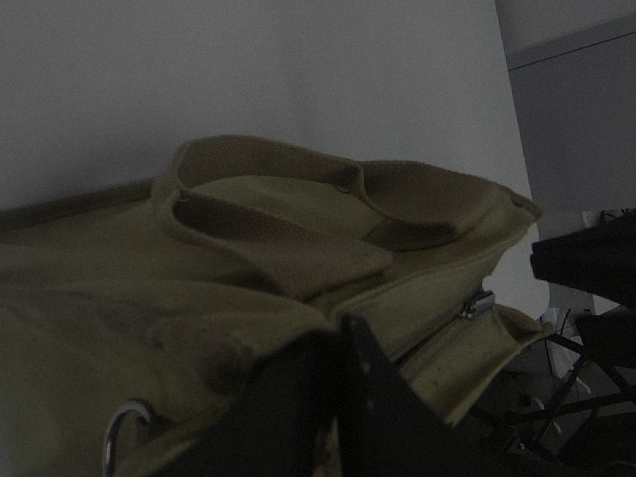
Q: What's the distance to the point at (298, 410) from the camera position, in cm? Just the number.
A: 7.7
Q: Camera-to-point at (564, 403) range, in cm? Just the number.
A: 165.2
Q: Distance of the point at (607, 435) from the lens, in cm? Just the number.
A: 140.1
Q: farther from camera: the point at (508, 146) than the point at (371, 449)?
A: Yes
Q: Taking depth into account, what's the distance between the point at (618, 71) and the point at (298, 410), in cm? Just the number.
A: 108.5
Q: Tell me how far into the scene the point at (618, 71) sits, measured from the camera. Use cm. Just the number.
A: 94.0
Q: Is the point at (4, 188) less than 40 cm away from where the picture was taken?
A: Yes
